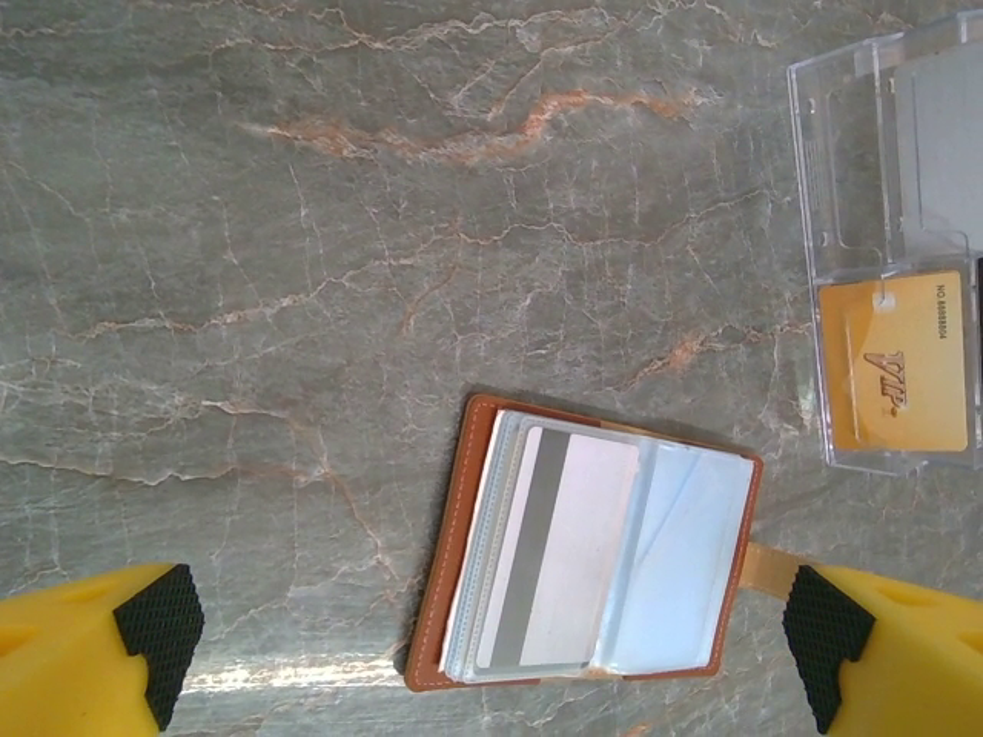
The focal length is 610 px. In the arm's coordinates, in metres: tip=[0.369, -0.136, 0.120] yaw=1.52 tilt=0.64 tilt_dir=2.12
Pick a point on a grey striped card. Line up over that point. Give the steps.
Grey striped card: pixel (561, 567)
Going straight down, the gripper lands at: (313, 453)
Error right in the image ≈ 0.086 m
Error up in the image ≈ -0.054 m
Image right, in the arm's axes = (cos(yaw), sin(yaw)) = (cos(1.52), sin(1.52)) = (0.051, 0.999)
Image up, in the arm's axes = (-sin(yaw), cos(yaw)) = (-0.999, 0.051)
Move = error right · image right + error up · image up = 0.086 · (0.051, 0.999) + (-0.054) · (-0.999, 0.051) = (0.058, 0.083) m
New position = tip + move = (0.369, -0.136) + (0.058, 0.083) = (0.427, -0.053) m
Distance to move = √(0.058² + 0.083²) = 0.101 m
Already lined up (within 0.02 m)? 0.101 ≥ 0.02, so no
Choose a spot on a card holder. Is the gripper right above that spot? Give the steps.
Card holder: pixel (592, 570)
Going straight down, the gripper lands at: (313, 453)
Error right in the image ≈ 0.100 m
Error up in the image ≈ -0.058 m
Image right, in the arm's axes = (cos(yaw), sin(yaw)) = (cos(1.52), sin(1.52)) = (0.051, 0.999)
Image up, in the arm's axes = (-sin(yaw), cos(yaw)) = (-0.999, 0.051)
Move = error right · image right + error up · image up = 0.100 · (0.051, 0.999) + (-0.058) · (-0.999, 0.051) = (0.063, 0.097) m
New position = tip + move = (0.369, -0.136) + (0.063, 0.097) = (0.432, -0.039) m
Distance to move = √(0.063² + 0.097²) = 0.116 m
Lined up (within 0.02 m)? 0.116 ≥ 0.02, so no
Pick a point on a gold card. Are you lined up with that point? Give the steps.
Gold card: pixel (899, 361)
Going straight down, the gripper lands at: (313, 453)
Error right in the image ≈ 0.264 m
Error up in the image ≈ 0.013 m
Image right, in the arm's axes = (cos(yaw), sin(yaw)) = (cos(1.52), sin(1.52)) = (0.051, 0.999)
Image up, in the arm's axes = (-sin(yaw), cos(yaw)) = (-0.999, 0.051)
Move = error right · image right + error up · image up = 0.264 · (0.051, 0.999) + 0.013 · (-0.999, 0.051) = (0.000, 0.264) m
New position = tip + move = (0.369, -0.136) + (0.000, 0.264) = (0.369, 0.128) m
Distance to move = √(0.000² + 0.264²) = 0.264 m
Lined up (within 0.02 m)? 0.264 ≥ 0.02, so no
